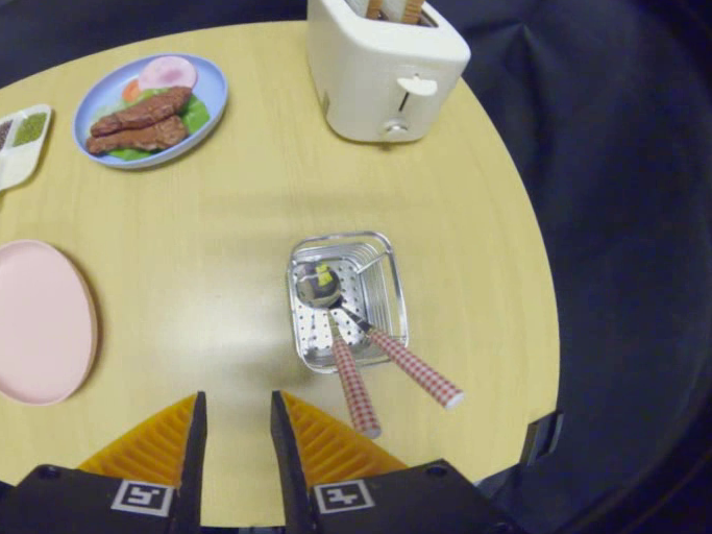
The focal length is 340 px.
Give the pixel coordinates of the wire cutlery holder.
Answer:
[348,300]

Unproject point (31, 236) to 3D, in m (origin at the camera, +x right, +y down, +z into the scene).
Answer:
(-0.378, -0.041, 0.260)

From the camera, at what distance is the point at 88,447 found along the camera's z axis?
223 mm

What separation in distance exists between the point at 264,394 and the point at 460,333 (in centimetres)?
21.0

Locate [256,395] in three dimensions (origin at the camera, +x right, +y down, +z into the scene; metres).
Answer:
(-0.085, 0.140, 0.285)

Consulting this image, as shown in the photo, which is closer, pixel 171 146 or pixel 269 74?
pixel 171 146

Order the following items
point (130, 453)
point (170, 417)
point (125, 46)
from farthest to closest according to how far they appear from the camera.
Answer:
point (125, 46)
point (170, 417)
point (130, 453)

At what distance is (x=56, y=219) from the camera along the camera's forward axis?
27.4 cm

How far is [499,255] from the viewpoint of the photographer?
0.378m

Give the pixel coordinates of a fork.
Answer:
(400,356)

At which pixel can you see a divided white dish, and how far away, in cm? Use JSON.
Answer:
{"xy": [8, 148], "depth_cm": 24.7}

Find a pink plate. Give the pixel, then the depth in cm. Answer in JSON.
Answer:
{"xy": [31, 320], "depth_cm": 23.4}

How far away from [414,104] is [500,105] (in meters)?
0.643

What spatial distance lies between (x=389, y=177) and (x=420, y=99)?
0.114 meters

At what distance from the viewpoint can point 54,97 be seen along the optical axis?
296 mm

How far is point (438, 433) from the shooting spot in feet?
1.018

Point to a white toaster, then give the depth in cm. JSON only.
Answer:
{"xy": [382, 65], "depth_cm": 24.2}

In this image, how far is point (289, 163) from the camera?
35.5 centimetres

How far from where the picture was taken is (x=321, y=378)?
303 mm

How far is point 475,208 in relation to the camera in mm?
389

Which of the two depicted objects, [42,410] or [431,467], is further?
[42,410]

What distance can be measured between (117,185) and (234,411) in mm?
316
